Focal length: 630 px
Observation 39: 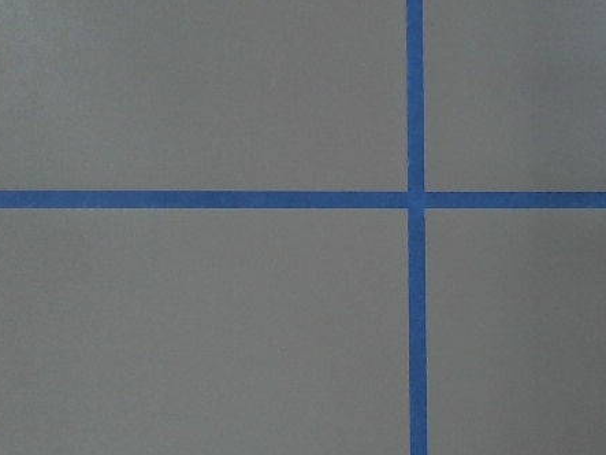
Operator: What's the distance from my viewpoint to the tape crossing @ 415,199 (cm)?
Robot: Roughly 36.4 centimetres.
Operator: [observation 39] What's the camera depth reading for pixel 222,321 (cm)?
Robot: Roughly 36.3 centimetres.
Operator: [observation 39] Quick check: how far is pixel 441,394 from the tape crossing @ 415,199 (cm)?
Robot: Roughly 11.2 centimetres.
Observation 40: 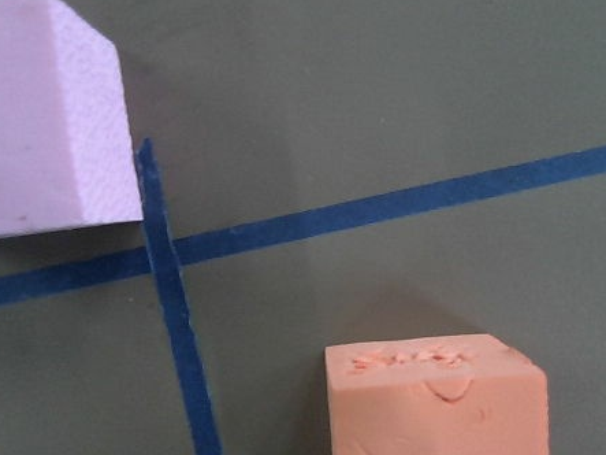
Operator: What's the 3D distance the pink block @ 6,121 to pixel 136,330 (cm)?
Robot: Roughly 9.0 centimetres.
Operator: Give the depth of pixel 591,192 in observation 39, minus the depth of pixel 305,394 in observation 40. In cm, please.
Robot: 12.9 centimetres.
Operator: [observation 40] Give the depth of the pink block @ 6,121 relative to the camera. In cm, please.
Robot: Roughly 17.0 centimetres.
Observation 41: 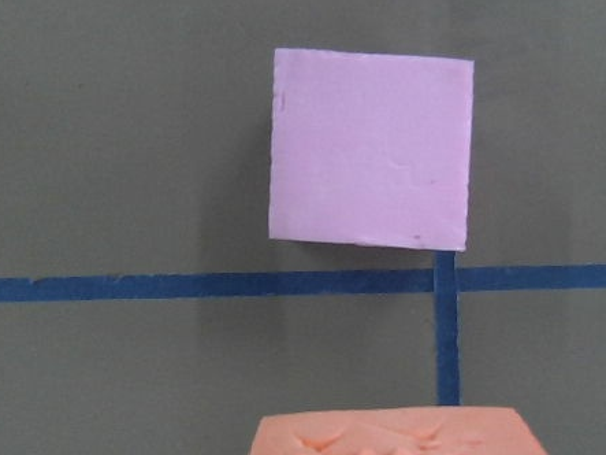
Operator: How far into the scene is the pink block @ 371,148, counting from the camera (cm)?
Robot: Roughly 19.8 centimetres.
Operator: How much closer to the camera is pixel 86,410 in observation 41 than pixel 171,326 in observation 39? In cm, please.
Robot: 10.3 centimetres.
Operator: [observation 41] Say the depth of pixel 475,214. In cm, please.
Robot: Roughly 25.5 centimetres.
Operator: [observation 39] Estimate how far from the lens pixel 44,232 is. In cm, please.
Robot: Roughly 37.2 centimetres.
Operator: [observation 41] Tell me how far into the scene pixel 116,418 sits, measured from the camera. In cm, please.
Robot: Roughly 26.1 centimetres.
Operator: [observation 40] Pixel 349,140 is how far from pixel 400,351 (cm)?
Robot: Roughly 7.7 centimetres.
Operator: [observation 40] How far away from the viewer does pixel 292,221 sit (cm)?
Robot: Roughly 23.0 centimetres.
